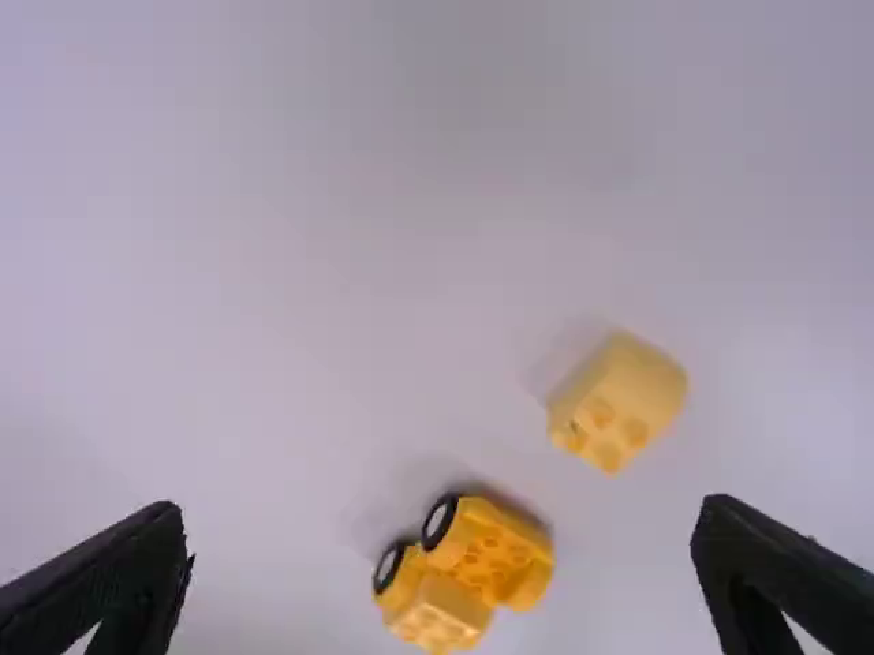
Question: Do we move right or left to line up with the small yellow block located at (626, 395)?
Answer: right

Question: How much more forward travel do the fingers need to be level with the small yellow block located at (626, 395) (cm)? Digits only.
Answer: 9.2

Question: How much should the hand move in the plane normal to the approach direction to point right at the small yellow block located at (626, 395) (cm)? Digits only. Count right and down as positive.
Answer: (6.6, 3.0)

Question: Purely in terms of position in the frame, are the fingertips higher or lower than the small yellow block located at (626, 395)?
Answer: lower

